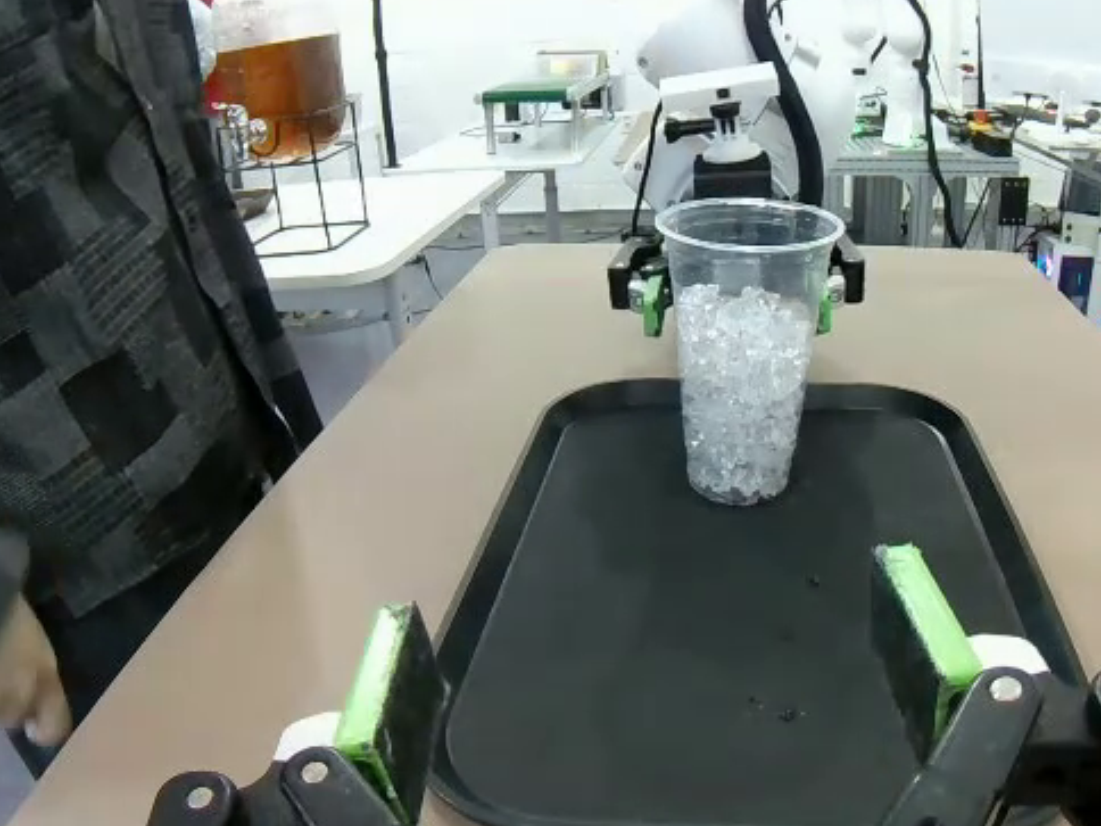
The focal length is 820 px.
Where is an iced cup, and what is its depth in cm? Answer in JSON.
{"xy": [747, 258], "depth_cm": 36.5}
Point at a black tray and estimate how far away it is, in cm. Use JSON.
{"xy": [660, 667], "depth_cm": 32.6}
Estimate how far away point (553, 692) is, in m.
0.31
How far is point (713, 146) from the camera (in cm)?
52.9
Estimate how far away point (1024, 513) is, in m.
0.41
